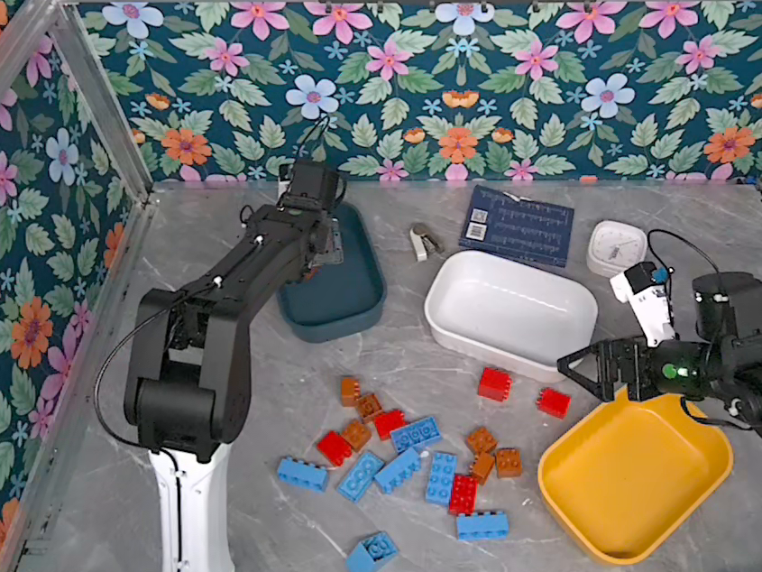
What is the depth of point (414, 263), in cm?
110.4
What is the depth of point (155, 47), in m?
1.035
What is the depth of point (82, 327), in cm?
108.4
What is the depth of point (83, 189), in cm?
108.6
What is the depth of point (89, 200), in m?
1.105
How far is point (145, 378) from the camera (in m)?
0.564
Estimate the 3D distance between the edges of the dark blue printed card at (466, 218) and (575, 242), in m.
0.190
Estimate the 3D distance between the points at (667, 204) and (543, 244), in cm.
26.3
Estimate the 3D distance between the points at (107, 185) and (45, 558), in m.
0.608
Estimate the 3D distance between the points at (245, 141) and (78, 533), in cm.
66.4
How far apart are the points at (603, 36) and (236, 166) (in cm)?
68.1
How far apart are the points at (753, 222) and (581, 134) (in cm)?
34.3
